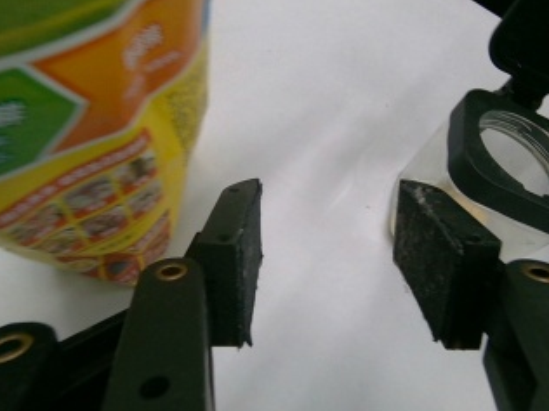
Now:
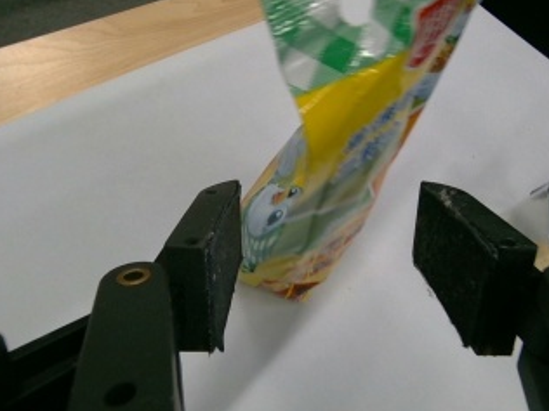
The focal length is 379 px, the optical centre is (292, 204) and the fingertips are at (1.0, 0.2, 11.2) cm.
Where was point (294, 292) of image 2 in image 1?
[108, 271]
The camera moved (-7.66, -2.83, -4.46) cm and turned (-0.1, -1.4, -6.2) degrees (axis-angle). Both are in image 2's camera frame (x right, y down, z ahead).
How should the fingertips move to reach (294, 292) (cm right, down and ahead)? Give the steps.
In image 1: (108, 271)
Lens distortion: small
Without the rotation = (108, 271) rotated by (0.1, 1.4, 6.2) degrees = (113, 250)
Disparity in x = 113 - 294 = -181 px
Pixels from centre = 113 - 292 = -179 px
Depth = (focal length * move right - pixels from centre * move ahead) / disparity = (379 * (-7.66) - (-179) * (-4.46)) / (-181) = (-2903.14 - 798.34) / (-181) = -3701.48 / (-181) = 20.5 cm
Right of the camera = (x - centre x) * depth / focal length = (294 - 292) * 20.5 / 379 = 0.1 cm
Down from the camera = (y - centre y) * depth / focal length = (292 - 204) * 20.5 / 379 = 4.8 cm
From the fingertips = (right, down, depth) - fingertips = (0.1, 4.8, 20.5) - (1.0, 0.2, 11.2) = (-0.9, 4.6, 9.3) cm
Between the fingers? no
